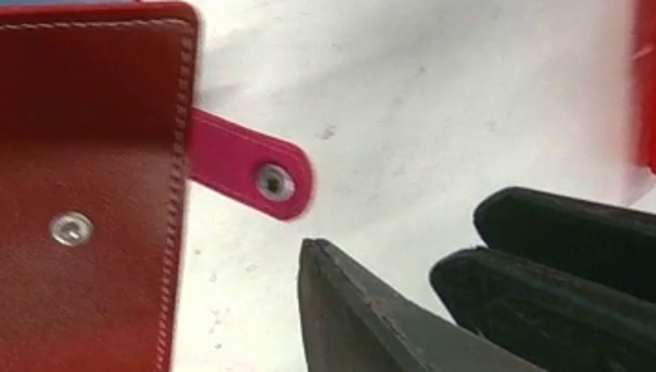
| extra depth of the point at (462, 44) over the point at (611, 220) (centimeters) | 11.3 |
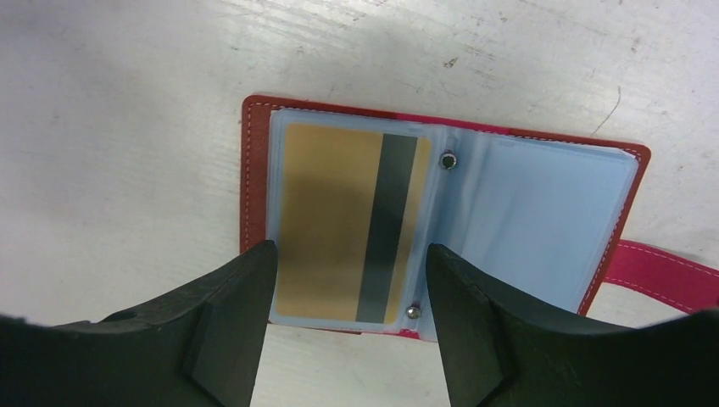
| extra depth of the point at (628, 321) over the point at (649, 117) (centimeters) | 3.5 |
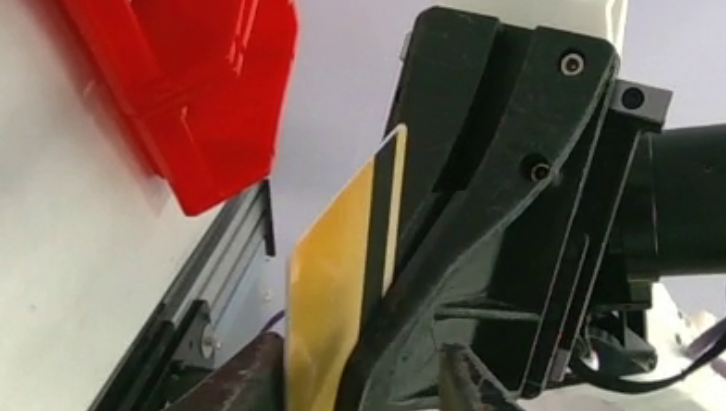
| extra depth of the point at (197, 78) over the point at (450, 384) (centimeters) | 34.9 |
